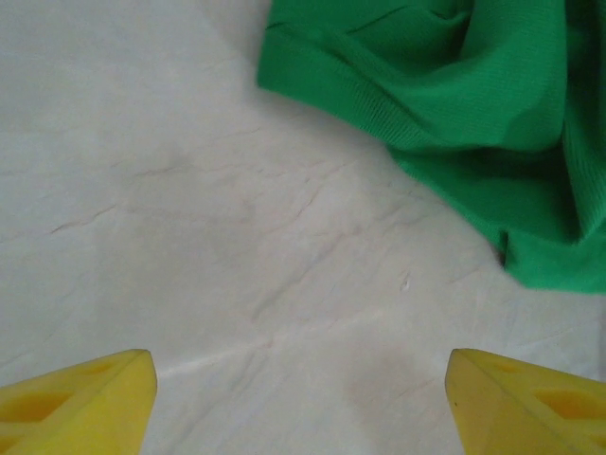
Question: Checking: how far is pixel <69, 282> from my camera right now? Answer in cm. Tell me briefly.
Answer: Pixel <69, 282> sits 16.1 centimeters from the camera.

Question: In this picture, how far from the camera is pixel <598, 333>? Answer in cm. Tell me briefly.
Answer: The camera sees pixel <598, 333> at a depth of 29.5 centimeters.

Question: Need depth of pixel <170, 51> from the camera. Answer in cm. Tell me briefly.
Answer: The depth of pixel <170, 51> is 16.3 centimeters.

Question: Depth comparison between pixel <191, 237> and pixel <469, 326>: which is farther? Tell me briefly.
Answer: In this photo, of pixel <191, 237> and pixel <469, 326>, the more distant one is pixel <469, 326>.

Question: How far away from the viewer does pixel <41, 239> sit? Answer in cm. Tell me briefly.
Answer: Pixel <41, 239> sits 15.5 centimeters from the camera.

